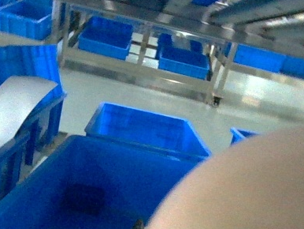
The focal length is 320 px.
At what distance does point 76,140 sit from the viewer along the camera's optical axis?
668mm

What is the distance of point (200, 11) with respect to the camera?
94.1 cm

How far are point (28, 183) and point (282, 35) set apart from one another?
0.810 meters

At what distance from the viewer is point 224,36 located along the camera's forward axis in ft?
3.063

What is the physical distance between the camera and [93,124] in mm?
793

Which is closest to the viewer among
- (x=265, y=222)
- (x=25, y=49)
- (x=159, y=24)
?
(x=265, y=222)

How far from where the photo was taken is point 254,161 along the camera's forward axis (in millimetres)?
68

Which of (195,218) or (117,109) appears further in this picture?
(117,109)

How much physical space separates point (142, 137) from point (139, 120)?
5.7cm

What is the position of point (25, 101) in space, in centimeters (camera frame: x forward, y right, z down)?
(60.5, -24.2, -2.5)

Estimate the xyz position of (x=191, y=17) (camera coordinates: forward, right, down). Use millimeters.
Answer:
(949, 111, -276)

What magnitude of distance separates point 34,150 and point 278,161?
76.1cm

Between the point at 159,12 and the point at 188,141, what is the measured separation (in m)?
0.385

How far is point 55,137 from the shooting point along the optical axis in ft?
3.247

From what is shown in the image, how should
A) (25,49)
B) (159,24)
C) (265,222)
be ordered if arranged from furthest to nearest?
1. (159,24)
2. (25,49)
3. (265,222)

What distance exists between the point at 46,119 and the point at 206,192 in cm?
87.6

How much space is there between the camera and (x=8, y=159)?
555mm

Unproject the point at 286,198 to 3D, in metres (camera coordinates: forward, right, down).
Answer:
(0.060, 0.026, 0.016)

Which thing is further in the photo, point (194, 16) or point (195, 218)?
point (194, 16)

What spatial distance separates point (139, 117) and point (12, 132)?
557 mm

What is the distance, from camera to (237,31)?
0.959 m

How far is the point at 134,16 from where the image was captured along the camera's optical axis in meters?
0.911

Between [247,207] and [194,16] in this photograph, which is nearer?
[247,207]
